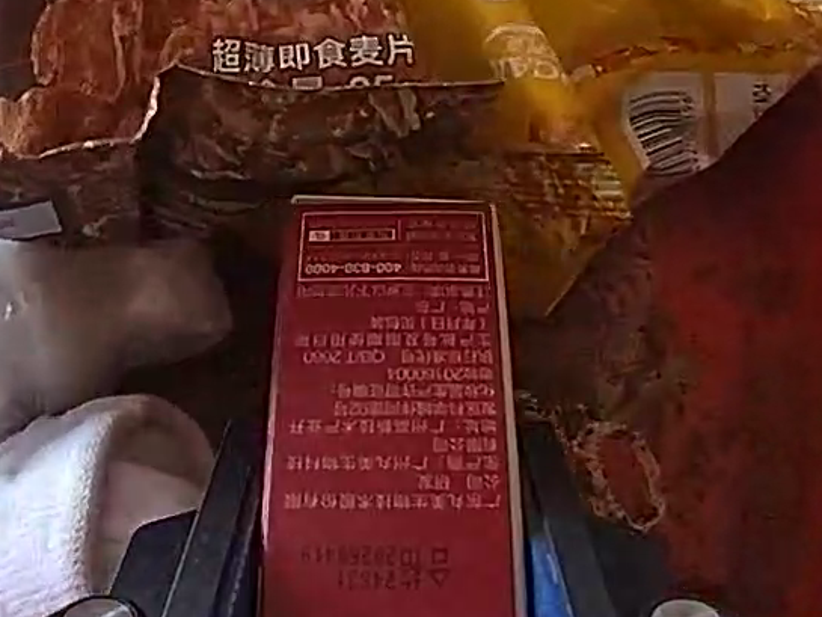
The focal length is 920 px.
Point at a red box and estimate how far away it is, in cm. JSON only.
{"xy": [395, 580], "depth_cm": 8.7}
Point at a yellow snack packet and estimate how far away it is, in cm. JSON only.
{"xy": [631, 49], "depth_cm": 16.6}
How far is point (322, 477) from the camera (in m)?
0.094
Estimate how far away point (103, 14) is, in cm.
11.2
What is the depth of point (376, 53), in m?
0.116
